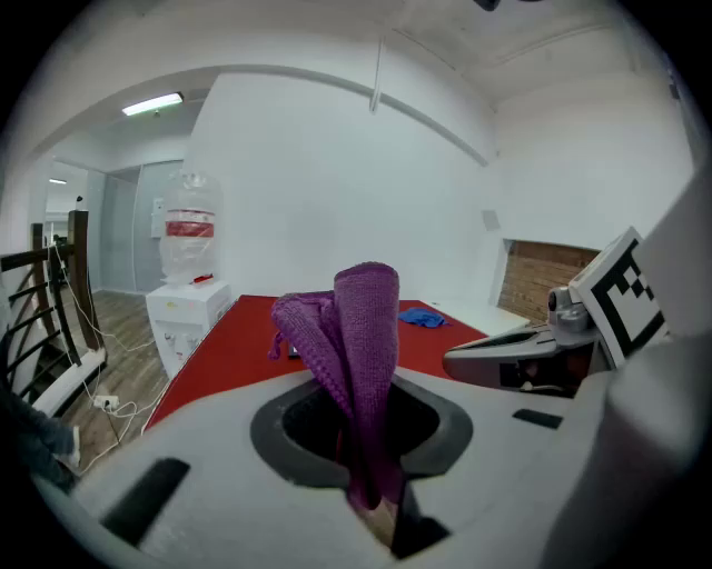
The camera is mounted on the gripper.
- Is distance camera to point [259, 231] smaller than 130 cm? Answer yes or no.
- yes
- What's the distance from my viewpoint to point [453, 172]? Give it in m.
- The depth is 1.145 m.
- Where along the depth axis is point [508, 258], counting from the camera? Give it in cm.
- Roughly 146.8 cm from the viewpoint.
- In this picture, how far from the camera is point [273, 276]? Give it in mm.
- Roughly 871 mm.
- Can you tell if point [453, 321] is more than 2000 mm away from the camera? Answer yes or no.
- no
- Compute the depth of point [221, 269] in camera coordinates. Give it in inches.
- Around 29.9 in.
